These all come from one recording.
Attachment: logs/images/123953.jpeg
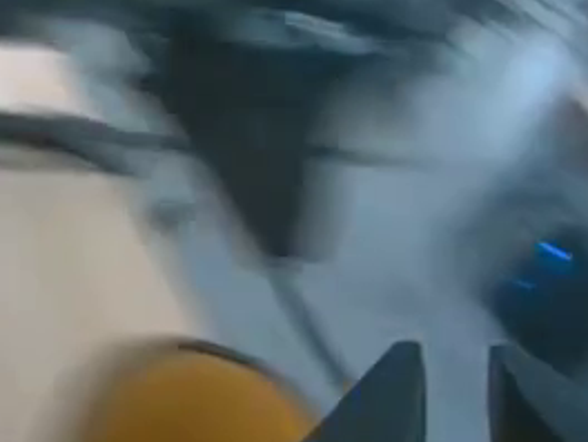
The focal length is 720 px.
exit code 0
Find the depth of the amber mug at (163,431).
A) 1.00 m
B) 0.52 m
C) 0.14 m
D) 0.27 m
D
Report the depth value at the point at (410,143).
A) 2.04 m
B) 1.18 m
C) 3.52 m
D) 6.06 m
C
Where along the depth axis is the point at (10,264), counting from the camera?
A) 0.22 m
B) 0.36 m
B
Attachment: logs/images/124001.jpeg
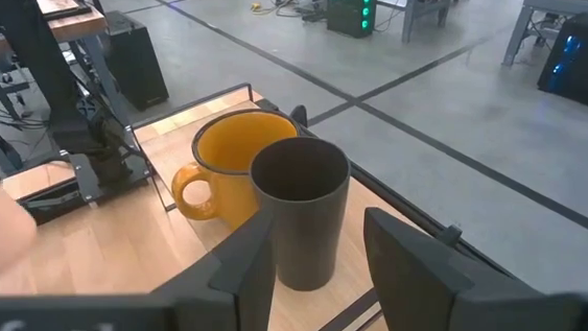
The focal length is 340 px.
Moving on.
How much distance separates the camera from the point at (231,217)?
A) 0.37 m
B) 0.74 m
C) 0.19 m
A
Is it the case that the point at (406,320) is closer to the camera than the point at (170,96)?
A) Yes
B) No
A
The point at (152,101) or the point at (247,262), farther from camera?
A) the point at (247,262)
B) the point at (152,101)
B
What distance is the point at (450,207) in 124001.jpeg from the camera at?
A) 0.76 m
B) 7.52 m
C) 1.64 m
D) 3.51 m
C
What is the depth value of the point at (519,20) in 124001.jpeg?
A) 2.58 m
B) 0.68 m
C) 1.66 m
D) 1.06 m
A
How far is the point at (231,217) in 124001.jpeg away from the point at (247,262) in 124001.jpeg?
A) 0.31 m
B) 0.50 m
A
